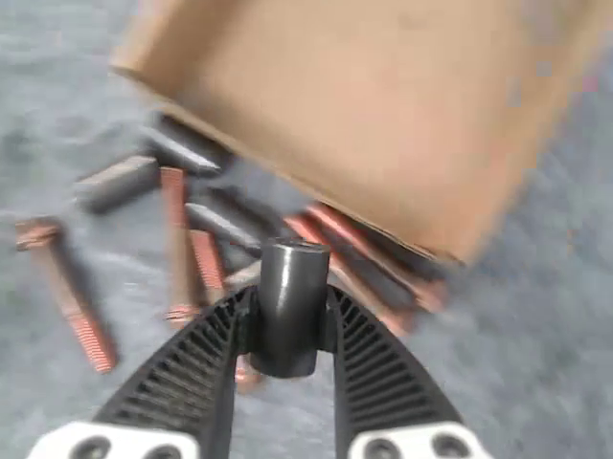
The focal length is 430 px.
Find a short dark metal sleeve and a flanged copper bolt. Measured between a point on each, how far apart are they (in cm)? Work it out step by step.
Short dark metal sleeve: pixel (292, 289), depth: about 11.2 cm
Flanged copper bolt: pixel (36, 233), depth: about 20.2 cm
Gap in the image plane: about 12.5 cm
Depth gap = 20.2 - 11.2 = 9.0 cm
Distance = sqrt(gap in the image plane^2 + depth gap^2) = sqrt(12.5^2 + 9.0^2) = 15.4 cm
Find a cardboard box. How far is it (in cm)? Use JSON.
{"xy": [409, 112], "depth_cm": 20.9}
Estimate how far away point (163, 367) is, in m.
0.09
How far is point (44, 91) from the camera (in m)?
0.21
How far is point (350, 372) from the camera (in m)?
0.09
